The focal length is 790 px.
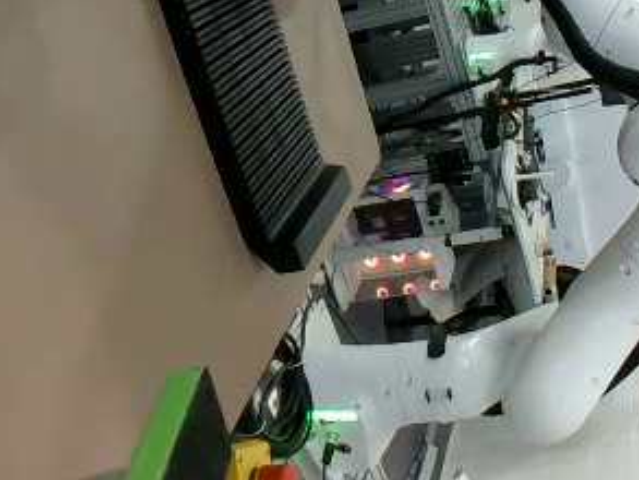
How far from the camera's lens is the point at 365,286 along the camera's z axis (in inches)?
121.46

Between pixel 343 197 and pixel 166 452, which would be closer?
pixel 166 452

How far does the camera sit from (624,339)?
0.884 metres

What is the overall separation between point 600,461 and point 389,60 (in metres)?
2.229

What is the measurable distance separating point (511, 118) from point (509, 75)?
23.4cm

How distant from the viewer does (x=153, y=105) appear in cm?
62.0

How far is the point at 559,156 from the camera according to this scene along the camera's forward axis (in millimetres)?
2694

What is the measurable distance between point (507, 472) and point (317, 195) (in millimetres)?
3353

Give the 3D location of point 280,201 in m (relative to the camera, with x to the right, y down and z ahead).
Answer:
(-0.038, -0.036, 0.760)

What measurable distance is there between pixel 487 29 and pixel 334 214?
204.0 cm

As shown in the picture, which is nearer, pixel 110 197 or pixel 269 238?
pixel 110 197

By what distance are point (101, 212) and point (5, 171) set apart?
0.096 meters

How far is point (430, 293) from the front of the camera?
10.076ft

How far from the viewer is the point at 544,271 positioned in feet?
9.681

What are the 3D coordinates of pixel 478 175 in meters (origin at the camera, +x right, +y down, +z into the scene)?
(0.585, -0.234, 2.867)

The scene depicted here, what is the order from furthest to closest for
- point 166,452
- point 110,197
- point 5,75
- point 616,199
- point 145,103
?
point 616,199
point 145,103
point 110,197
point 5,75
point 166,452

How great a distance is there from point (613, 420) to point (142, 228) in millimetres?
3715

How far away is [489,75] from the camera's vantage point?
2.419 m

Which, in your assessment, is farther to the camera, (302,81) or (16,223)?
(302,81)

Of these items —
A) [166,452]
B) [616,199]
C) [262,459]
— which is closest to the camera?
[166,452]

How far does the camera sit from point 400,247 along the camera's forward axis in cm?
300.6

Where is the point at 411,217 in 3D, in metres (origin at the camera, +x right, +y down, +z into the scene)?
(0.345, -0.085, 2.981)

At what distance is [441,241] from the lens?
295.8cm
